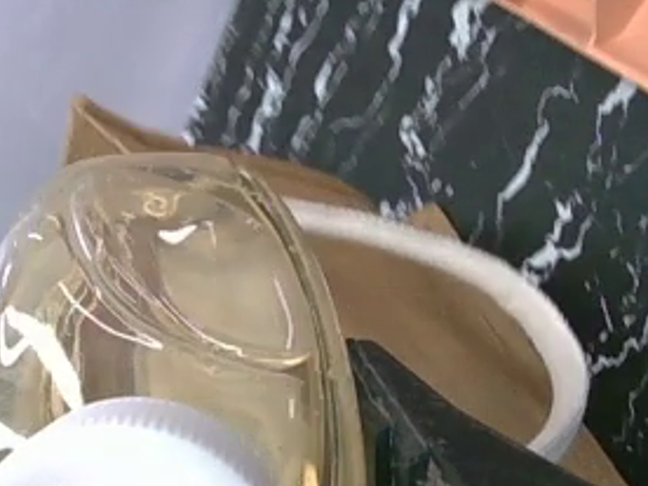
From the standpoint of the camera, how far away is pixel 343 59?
0.669m

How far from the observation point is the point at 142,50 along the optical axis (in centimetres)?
79.1

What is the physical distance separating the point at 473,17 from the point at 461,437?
0.519m

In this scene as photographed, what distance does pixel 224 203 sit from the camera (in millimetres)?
136

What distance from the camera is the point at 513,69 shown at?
560 mm

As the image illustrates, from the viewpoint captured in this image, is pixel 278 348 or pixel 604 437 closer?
pixel 278 348

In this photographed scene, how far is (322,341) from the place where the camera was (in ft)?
0.414

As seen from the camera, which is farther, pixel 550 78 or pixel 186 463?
pixel 550 78

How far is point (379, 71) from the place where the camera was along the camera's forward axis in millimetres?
640

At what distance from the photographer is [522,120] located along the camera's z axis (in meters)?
0.547

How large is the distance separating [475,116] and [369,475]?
1.568ft

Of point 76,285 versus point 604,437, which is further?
point 604,437

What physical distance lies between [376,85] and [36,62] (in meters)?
0.294

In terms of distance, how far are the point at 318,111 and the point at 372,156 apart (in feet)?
0.235

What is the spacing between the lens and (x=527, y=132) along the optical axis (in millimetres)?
543

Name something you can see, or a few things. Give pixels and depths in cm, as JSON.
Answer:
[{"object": "bottle", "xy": [158, 358], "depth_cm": 11.6}]

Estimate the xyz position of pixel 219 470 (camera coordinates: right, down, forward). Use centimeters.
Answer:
(-1.0, 2.2, 8.8)

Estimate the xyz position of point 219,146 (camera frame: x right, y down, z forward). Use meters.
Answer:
(-0.088, -0.080, 0.765)
